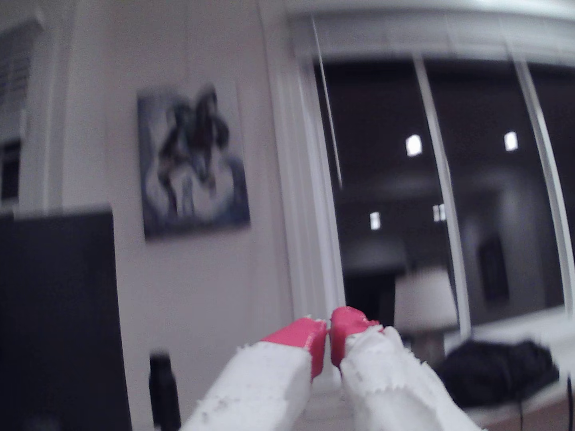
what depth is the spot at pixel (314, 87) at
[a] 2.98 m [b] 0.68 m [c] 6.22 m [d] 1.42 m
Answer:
[d] 1.42 m
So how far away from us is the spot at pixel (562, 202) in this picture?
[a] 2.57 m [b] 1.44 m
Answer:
[b] 1.44 m
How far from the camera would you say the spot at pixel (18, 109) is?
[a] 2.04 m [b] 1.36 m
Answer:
[b] 1.36 m
